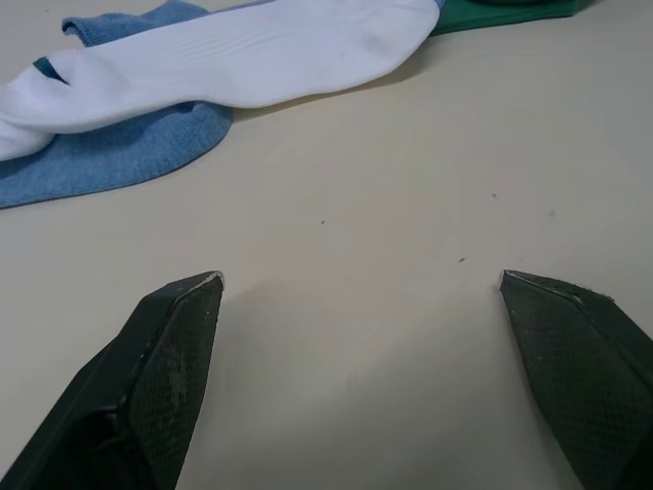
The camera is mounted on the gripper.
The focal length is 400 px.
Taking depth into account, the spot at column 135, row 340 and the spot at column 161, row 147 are 12.2 cm apart.
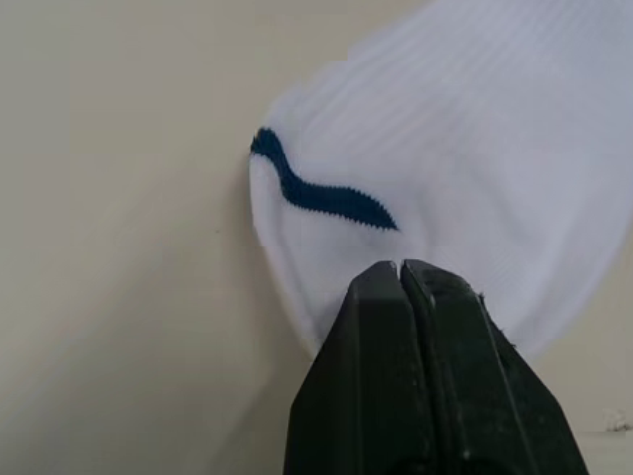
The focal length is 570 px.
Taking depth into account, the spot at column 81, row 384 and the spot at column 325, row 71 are 8.1 cm apart.
